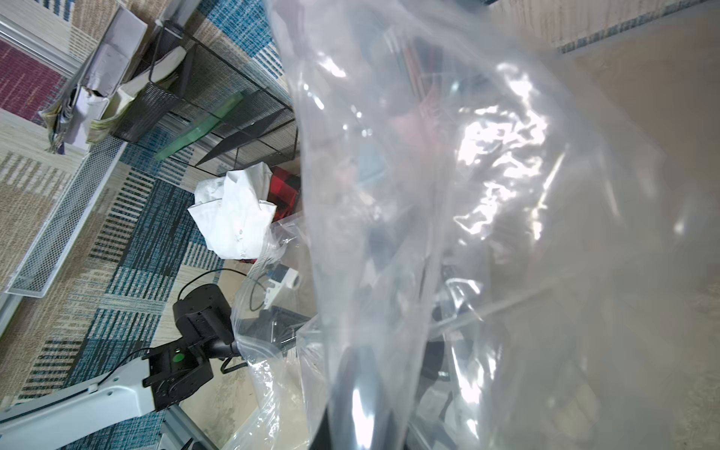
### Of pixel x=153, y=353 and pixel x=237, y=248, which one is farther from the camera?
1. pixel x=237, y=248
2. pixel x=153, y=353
1

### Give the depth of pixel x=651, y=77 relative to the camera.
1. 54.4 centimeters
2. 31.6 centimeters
2

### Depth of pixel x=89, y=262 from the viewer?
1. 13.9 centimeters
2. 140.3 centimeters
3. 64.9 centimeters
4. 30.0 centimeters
3

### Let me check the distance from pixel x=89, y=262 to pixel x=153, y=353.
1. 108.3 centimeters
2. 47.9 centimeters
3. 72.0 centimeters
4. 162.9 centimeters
2

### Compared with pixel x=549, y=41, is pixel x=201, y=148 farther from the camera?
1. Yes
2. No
1

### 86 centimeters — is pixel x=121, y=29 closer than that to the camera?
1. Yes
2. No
1

